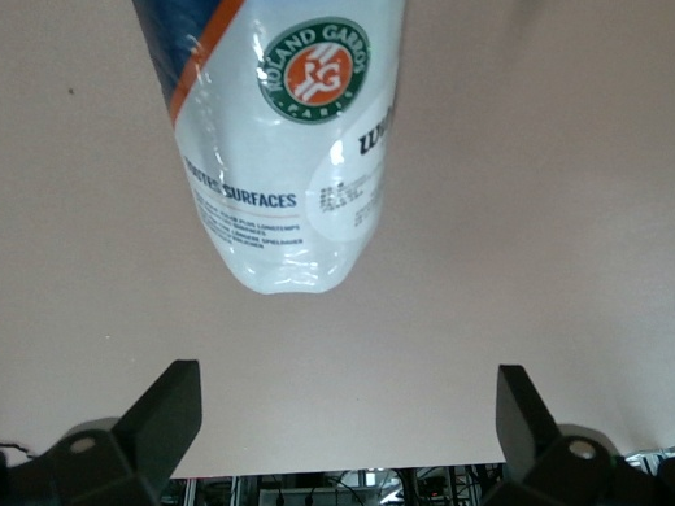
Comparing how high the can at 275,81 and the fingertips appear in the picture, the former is higher.
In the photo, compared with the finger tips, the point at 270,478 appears lower.
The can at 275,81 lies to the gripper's left.
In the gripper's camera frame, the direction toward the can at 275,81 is up.
